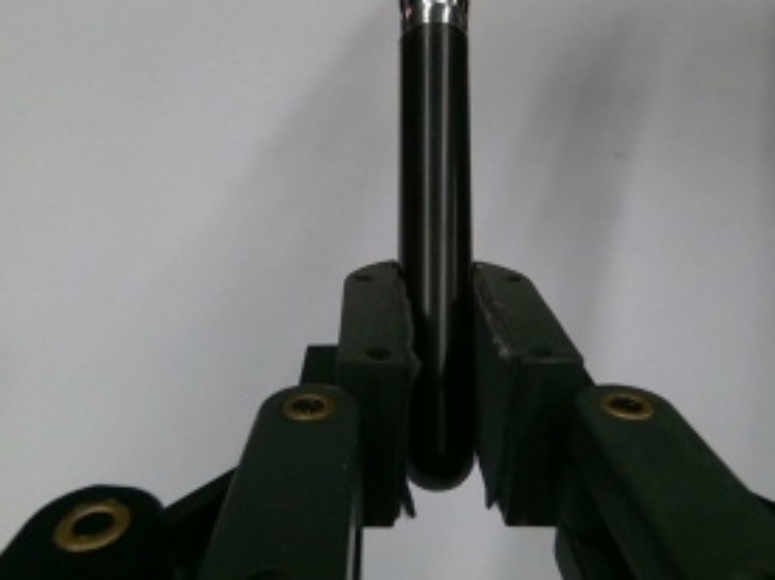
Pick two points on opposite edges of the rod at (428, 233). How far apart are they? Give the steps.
Real span ≈ 1.1 cm
Opposite edges: (401, 233), (468, 233)
Apparent span = 468 - 401 = 67 px
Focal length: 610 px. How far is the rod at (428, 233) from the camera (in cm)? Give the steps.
Depth = focal length × real span / apparent span = 610 × 1.1 / 67 = 10.0 cm
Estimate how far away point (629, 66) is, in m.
0.29
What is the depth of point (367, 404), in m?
0.08
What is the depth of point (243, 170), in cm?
24.0
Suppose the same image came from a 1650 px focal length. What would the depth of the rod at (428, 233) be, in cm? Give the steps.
Depth = focal length × real span / apparent span = 1650 × 1.1 / 67 = 27.1 cm
